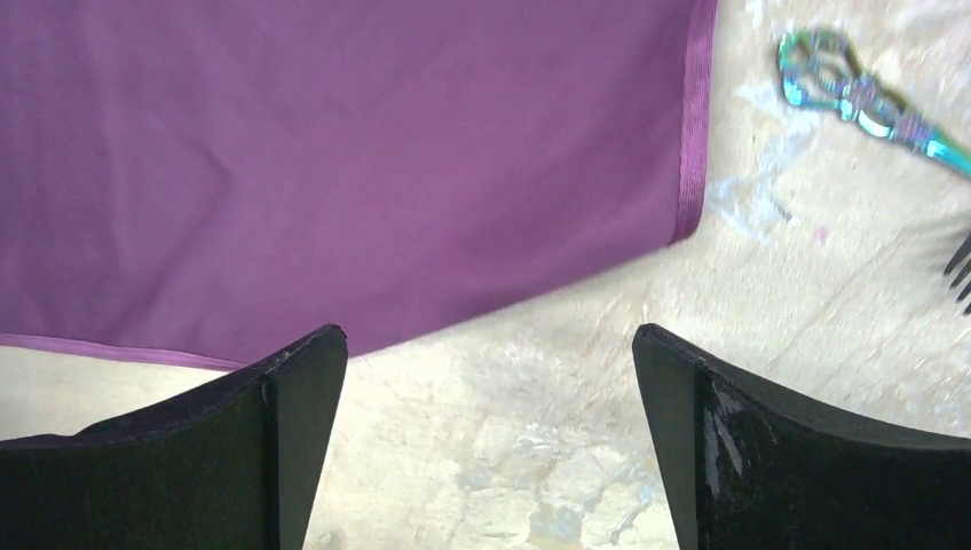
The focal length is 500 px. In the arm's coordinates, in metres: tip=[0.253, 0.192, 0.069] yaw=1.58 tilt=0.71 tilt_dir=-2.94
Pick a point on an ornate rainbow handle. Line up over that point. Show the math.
Ornate rainbow handle: pixel (827, 83)
Spot straight below the gripper: (515, 288)
Gap right in the image ≈ 0.113 m
Gap up in the image ≈ 0.080 m
Image right, in the arm's axes = (cos(yaw), sin(yaw)) = (cos(1.58), sin(1.58)) = (-0.009, 1.000)
Image up, in the arm's axes = (-sin(yaw), cos(yaw)) = (-1.000, -0.009)
Move = gap right * image right + gap up * image up = 0.113 * (-0.009, 1.000) + 0.080 * (-1.000, -0.009) = (-0.081, 0.112) m
Goal = tip + move = (0.253, 0.192) + (-0.081, 0.112) = (0.172, 0.304) m
Length of the move = sqrt((-0.081)^2 + 0.112^2) = 0.138 m
Lined up before the move (within 0.02 m)? 0.138 >= 0.02, so no
